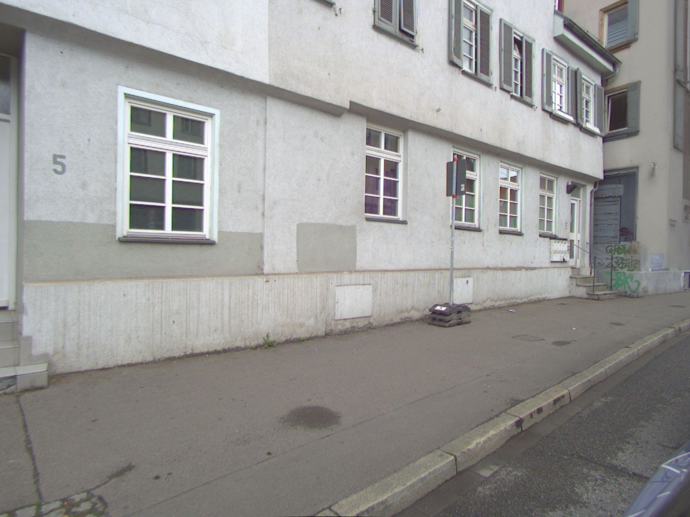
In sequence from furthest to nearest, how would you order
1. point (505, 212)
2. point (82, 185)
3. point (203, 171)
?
1. point (505, 212)
2. point (203, 171)
3. point (82, 185)

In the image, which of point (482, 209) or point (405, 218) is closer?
point (405, 218)

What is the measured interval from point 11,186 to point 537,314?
30.3 ft

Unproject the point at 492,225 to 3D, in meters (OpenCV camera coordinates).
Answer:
(3.41, -0.73, 10.05)

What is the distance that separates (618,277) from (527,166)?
585 cm

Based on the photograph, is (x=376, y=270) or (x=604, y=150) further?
(x=604, y=150)

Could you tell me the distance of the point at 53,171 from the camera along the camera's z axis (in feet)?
14.3

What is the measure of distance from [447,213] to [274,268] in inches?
170

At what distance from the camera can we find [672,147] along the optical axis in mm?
14333

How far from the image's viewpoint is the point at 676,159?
1446cm

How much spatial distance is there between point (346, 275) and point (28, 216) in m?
4.24

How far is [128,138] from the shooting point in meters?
4.89

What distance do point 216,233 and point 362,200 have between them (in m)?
2.69

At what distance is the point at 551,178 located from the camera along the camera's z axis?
480 inches

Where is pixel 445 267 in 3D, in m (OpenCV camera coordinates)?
(2.03, 0.17, 8.79)

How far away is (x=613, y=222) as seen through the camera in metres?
14.3

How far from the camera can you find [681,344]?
722 centimetres

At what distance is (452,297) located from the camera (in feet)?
29.0

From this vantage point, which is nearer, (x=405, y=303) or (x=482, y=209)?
(x=405, y=303)

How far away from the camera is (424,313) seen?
8.21m

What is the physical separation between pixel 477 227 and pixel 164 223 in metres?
6.80

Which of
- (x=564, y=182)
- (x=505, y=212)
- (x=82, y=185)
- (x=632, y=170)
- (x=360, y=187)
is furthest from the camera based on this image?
(x=632, y=170)

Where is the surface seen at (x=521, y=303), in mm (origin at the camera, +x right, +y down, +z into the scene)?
(4329, 1061, 10713)
